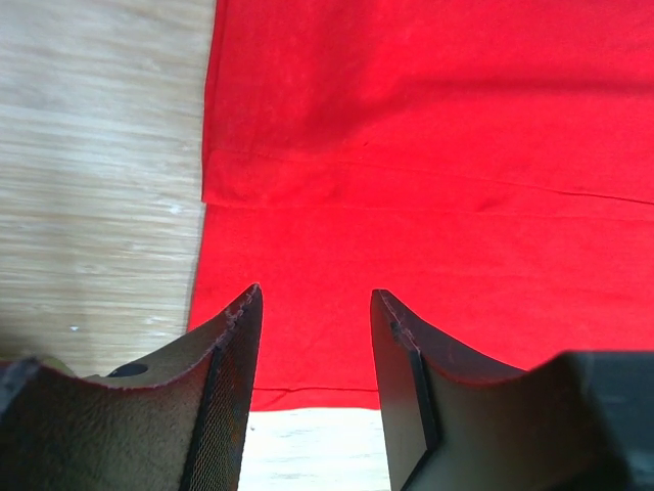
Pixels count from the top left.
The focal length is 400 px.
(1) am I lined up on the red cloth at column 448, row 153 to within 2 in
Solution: No
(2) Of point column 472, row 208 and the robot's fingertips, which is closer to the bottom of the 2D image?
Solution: The robot's fingertips
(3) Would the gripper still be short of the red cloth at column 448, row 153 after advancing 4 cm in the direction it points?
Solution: Yes
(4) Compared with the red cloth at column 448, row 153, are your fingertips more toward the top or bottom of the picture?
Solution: Bottom
